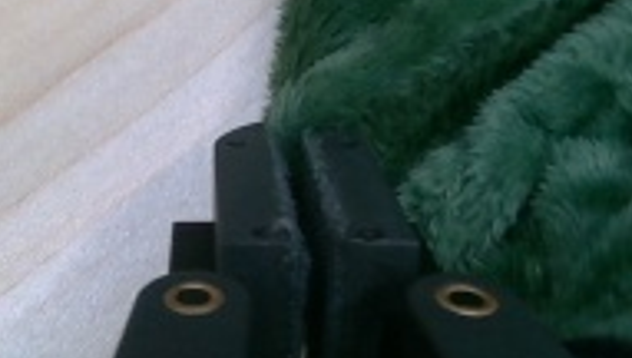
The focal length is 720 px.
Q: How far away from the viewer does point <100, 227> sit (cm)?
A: 11.2 cm.
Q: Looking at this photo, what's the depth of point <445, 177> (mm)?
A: 93 mm.
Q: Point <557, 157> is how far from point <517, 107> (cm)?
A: 0.8 cm.
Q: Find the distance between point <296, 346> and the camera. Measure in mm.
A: 78 mm.
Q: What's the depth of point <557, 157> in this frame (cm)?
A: 9.4 cm.
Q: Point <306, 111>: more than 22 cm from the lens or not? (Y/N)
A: N.
